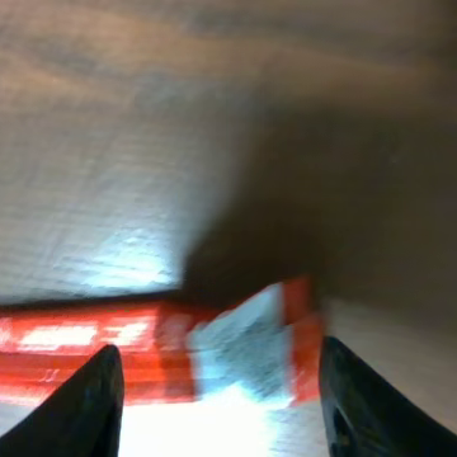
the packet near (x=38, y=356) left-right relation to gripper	Left
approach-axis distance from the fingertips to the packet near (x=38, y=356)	2.7 centimeters
